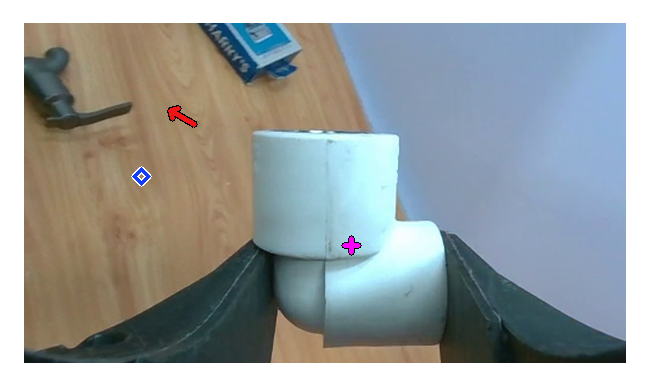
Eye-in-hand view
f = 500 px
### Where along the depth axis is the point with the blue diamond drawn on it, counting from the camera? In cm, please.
~46.0 cm

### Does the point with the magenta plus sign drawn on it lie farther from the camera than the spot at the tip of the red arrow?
no

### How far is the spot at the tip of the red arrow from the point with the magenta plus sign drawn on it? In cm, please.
~44.9 cm

